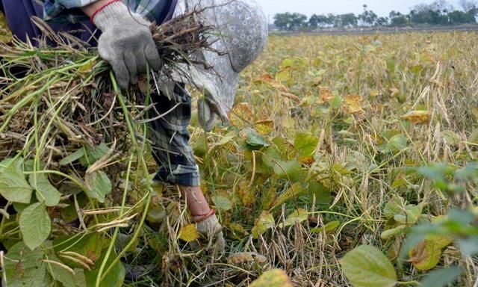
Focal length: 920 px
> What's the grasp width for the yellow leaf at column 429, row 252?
0.2 ft
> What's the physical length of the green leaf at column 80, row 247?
0.3 ft
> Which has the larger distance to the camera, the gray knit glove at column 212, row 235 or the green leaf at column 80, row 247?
the gray knit glove
